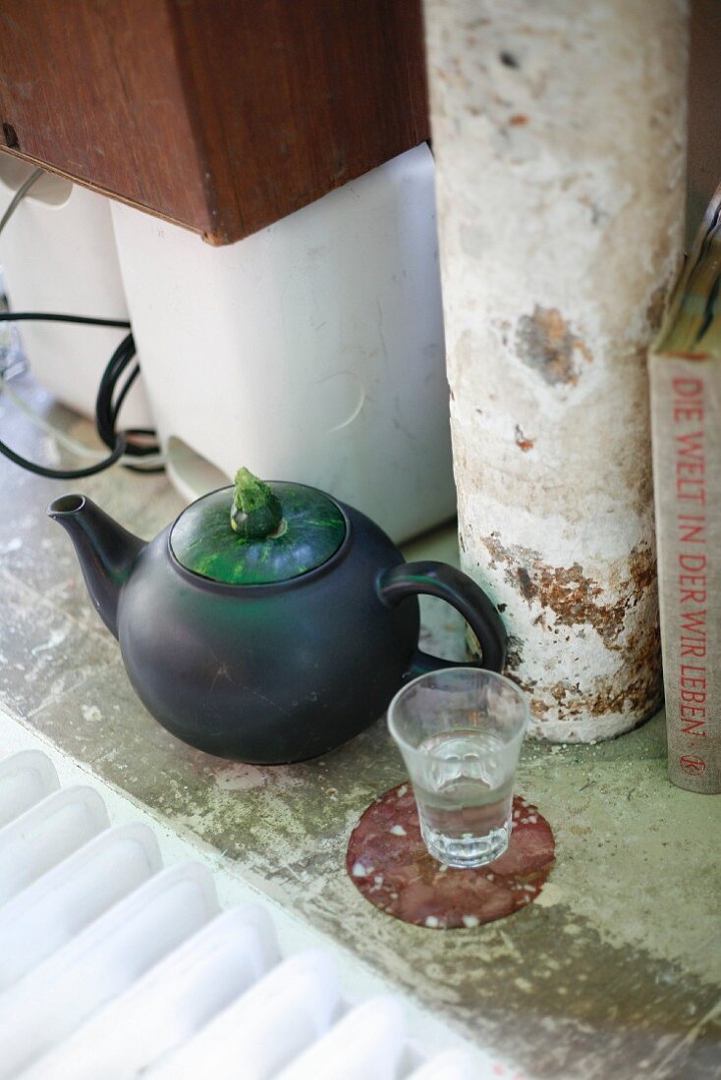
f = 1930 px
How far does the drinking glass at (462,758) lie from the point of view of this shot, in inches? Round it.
Somewhere near 37 in.

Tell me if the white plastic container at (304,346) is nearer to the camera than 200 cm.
yes

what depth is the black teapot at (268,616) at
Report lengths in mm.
Close to 953 mm.

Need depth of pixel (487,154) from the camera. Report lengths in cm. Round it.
It's roughly 86 cm from the lens.

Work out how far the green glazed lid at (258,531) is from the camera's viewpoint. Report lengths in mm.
About 964 mm from the camera.

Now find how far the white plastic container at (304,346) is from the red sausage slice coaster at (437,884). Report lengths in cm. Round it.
Looks like 31 cm.

